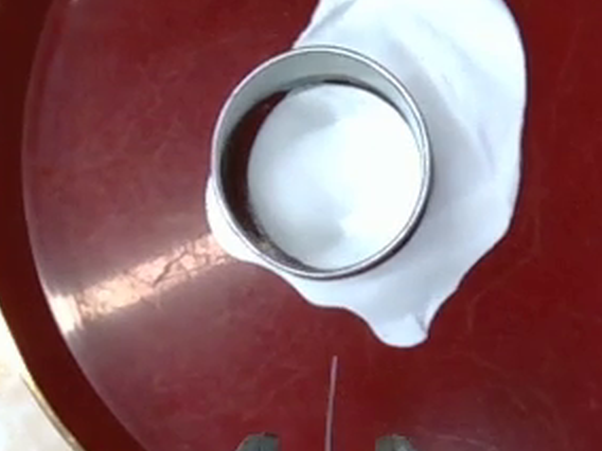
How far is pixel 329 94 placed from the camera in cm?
32.2

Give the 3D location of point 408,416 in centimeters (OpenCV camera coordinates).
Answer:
(3.8, 6.7, 31.5)

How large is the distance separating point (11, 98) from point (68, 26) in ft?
0.107

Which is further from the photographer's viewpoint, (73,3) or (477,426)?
(73,3)

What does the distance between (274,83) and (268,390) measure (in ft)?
0.346

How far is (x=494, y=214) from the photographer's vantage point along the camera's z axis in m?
0.316

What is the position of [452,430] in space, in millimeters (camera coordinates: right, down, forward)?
(53, 72, 313)

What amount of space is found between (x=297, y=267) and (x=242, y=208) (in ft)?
0.093

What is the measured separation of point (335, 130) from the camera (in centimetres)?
32.0

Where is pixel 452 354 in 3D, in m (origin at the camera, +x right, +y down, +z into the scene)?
(0.053, 0.045, 0.316)

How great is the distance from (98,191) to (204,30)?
0.222 ft

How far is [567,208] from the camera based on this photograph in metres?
0.317

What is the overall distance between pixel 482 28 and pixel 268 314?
122 millimetres

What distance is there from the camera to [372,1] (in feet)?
1.053

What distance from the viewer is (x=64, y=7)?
33.7 centimetres

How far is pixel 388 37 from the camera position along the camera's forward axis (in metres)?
0.319

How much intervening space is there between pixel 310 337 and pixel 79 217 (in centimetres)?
9.2

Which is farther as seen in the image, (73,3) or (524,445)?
(73,3)

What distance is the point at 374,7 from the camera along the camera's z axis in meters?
0.320

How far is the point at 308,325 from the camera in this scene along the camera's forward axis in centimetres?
32.1
